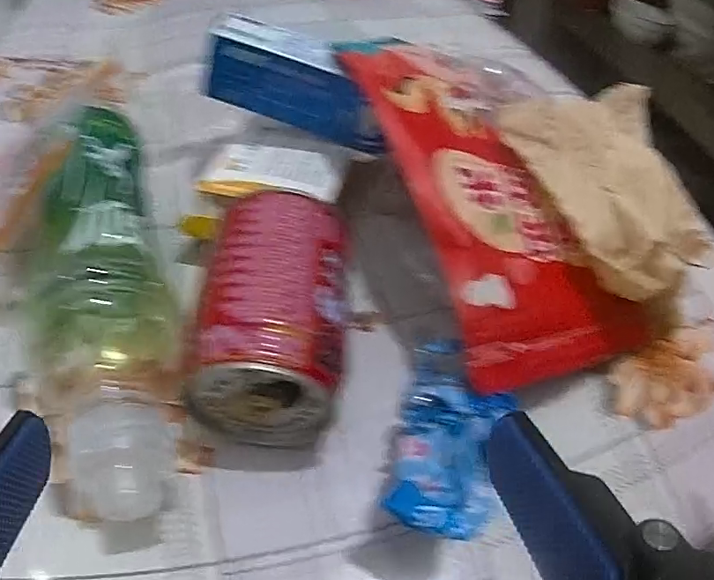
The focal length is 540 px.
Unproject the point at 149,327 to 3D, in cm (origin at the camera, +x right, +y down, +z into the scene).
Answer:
(-7.6, 1.4, 19.0)

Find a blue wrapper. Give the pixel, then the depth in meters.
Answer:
(435,454), 0.182 meters

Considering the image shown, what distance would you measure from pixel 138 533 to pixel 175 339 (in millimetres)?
79

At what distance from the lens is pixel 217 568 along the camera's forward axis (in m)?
0.18

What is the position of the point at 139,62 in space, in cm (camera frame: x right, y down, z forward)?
(-19.7, -21.4, 44.4)

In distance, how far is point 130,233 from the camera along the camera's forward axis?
21.1cm

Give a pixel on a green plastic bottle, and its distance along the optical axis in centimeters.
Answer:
(96, 278), 18.7 centimeters

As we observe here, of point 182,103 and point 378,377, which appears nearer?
point 378,377

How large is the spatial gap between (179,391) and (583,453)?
17.5 centimetres

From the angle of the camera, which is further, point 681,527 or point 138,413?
point 681,527

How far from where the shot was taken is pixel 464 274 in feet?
0.70

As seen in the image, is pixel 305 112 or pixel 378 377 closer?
pixel 378 377

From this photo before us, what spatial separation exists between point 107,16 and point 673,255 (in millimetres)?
610

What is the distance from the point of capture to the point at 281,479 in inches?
8.10

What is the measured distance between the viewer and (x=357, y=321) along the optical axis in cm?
26.1

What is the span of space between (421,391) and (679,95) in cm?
85.0

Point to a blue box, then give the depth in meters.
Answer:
(290,79), 0.276 meters

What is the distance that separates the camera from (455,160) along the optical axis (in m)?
0.24

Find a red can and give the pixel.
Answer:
(272, 313)

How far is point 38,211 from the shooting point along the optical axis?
21.3cm

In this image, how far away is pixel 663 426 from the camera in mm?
232

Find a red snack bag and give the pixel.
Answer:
[493,225]

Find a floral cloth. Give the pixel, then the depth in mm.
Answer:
(281,524), 193 mm
